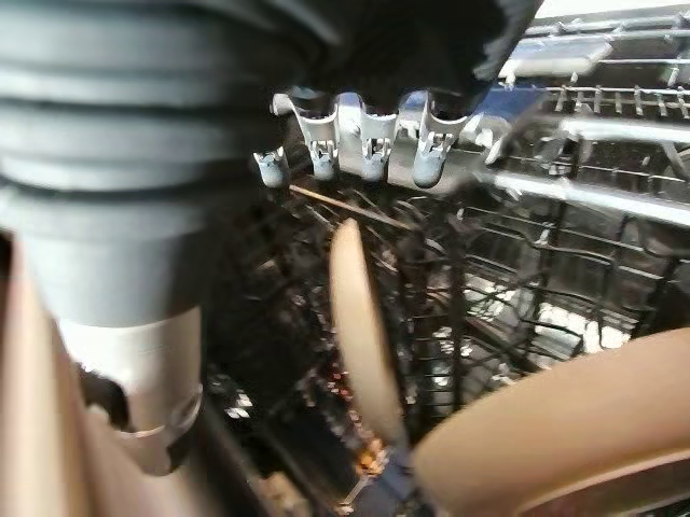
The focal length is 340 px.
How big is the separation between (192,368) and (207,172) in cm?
6.1

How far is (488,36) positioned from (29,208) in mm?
103

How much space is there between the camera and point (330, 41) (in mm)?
67

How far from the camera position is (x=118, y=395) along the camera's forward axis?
0.289ft

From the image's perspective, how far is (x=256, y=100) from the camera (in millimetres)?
64

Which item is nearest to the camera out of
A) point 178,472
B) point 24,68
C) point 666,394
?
point 24,68

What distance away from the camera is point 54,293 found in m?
0.067

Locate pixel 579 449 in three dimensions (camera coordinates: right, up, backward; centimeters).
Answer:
(5.7, -4.0, -7.8)

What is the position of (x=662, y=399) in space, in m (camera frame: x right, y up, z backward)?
(0.070, -0.026, -0.071)

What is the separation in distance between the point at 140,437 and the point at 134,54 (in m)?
0.103

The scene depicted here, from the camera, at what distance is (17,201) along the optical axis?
63 millimetres

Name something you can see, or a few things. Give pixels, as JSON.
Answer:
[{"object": "beige plate", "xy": [362, 330]}, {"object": "dark wire rack", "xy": [603, 215]}]

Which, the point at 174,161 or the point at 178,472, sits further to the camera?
the point at 178,472

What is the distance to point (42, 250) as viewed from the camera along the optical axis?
0.215ft

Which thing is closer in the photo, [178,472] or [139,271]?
[139,271]

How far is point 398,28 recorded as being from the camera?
78 millimetres

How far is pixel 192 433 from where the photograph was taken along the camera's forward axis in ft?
0.398
